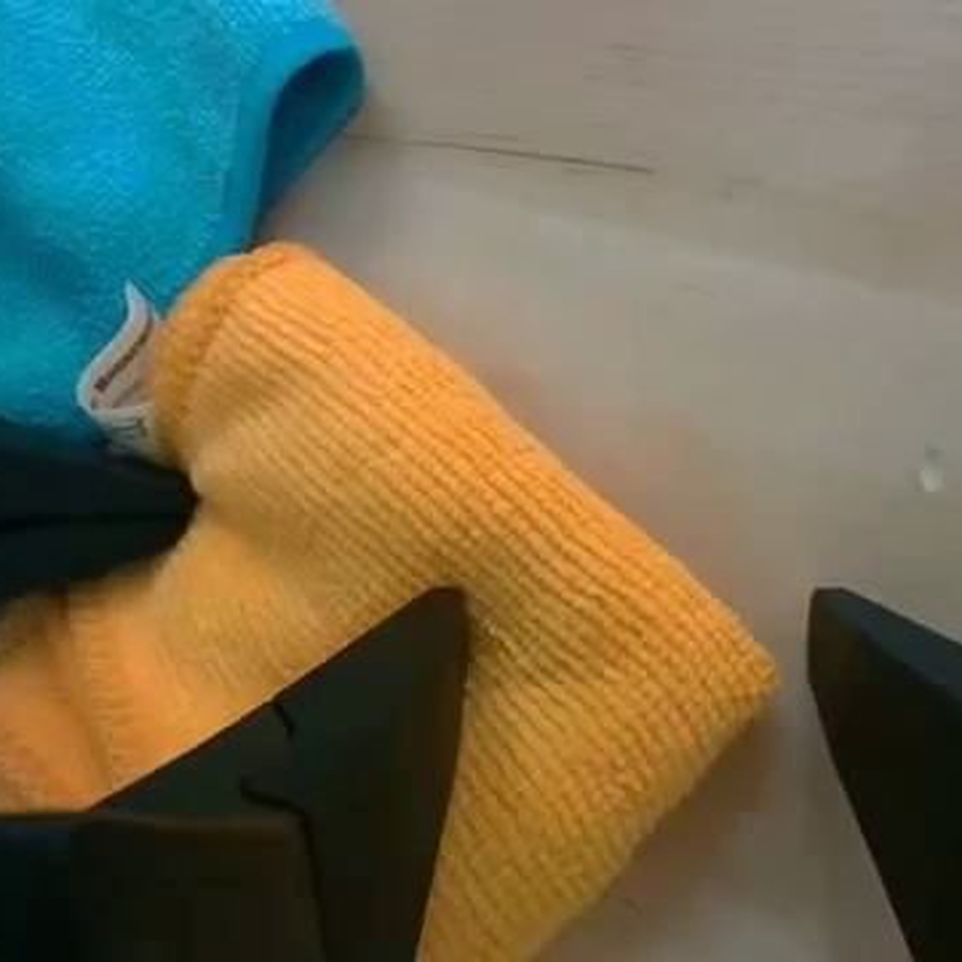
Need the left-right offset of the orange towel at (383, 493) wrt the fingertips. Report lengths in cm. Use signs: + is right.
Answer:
-3.5
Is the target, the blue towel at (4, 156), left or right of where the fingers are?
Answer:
left
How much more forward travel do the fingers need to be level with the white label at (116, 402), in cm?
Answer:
3.8
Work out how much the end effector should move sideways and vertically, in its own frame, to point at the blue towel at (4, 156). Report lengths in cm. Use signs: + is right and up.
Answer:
(-10.9, 5.6)
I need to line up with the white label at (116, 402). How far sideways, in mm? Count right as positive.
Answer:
-85
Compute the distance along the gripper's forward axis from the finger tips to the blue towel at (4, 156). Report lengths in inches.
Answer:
2.4
